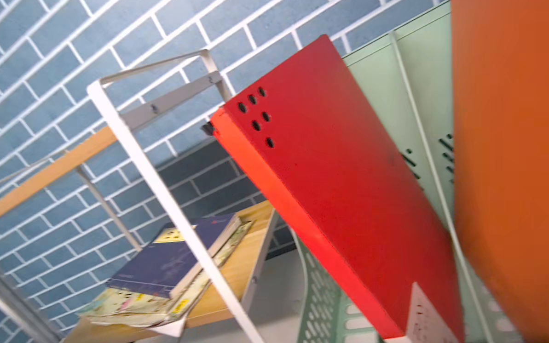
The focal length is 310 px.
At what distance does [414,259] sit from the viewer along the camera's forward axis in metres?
0.319

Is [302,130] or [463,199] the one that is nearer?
[302,130]

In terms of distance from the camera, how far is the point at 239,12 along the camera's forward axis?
497 millimetres

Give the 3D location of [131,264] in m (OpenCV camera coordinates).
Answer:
(-0.219, 0.134, 0.452)

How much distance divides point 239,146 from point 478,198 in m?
0.275

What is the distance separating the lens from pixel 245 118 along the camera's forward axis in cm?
22.5

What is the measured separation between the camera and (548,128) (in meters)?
0.220

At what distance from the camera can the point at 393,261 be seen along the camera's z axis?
0.948 ft

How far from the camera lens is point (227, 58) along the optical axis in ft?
1.728

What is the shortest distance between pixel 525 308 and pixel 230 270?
278 millimetres

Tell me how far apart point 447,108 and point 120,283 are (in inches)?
18.93

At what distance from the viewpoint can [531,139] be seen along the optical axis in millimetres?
238

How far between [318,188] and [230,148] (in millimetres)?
80

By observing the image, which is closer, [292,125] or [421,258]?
[292,125]

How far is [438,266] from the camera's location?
35.7 cm

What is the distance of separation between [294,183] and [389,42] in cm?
25.3

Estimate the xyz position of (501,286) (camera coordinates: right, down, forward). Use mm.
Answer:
(234, 112, 324)

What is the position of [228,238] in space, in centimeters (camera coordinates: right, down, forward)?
(-6.0, 8.2, 39.2)

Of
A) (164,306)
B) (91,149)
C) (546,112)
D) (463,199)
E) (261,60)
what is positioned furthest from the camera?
(261,60)

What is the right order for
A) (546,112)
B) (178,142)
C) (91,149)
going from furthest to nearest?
(178,142) > (91,149) > (546,112)

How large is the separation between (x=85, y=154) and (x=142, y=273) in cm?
20.5

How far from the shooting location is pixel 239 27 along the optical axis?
1.659 feet

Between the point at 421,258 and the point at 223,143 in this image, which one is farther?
the point at 421,258
